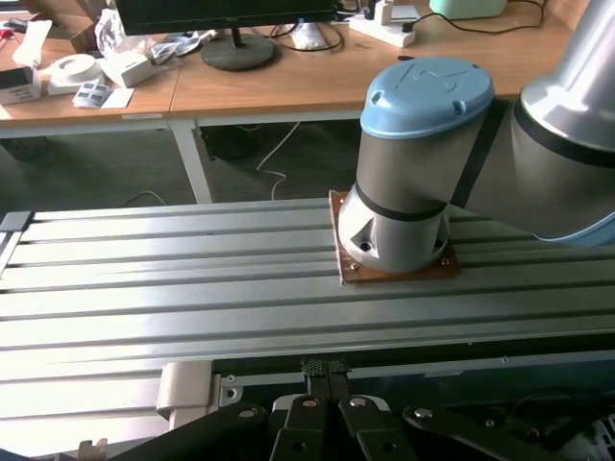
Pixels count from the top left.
Could you estimate how far the spot at column 41, row 270 is from the camera? I need it in cm. -> 51.4 cm.
In this picture, how far from the camera is the spot at column 90, row 217? I need it in cm. -> 57.5 cm.
Length of the straight line joining the spot at column 151, row 317 and the spot at column 189, row 276? I need it in cm. -> 7.1 cm.
Are the camera and the spot at column 497, row 223 separated by more than 30 cm? -> Yes.
